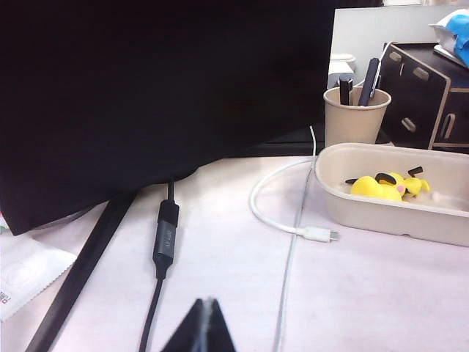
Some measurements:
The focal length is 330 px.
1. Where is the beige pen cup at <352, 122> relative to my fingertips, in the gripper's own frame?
133 millimeters right, 50 millimeters down, 297 millimeters forward.
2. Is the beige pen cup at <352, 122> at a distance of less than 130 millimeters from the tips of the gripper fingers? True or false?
False.
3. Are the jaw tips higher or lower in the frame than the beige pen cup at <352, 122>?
Lower.
